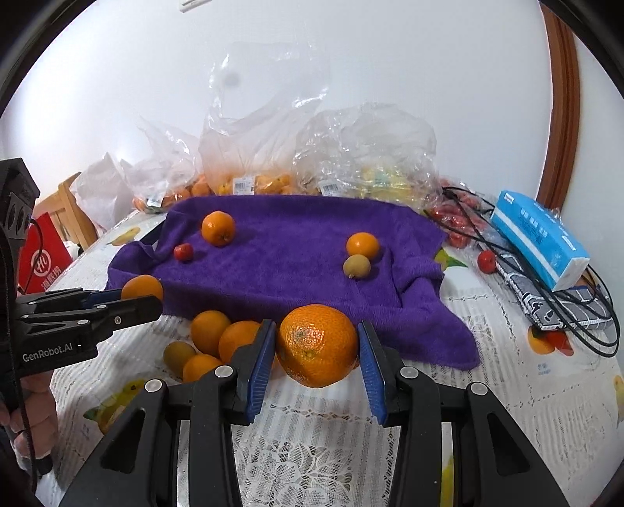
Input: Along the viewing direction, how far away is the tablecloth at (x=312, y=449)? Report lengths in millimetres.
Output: Maybe 113 millimetres.
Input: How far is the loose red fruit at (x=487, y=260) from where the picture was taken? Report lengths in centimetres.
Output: About 23 centimetres from the camera.
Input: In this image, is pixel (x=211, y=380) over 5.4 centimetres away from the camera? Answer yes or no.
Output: yes
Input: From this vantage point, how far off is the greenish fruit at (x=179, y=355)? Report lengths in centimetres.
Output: Looks like 14 centimetres.
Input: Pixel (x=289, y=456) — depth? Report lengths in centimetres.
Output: That's 11 centimetres.
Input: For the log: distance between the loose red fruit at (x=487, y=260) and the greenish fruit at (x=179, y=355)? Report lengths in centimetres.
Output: Close to 32 centimetres.
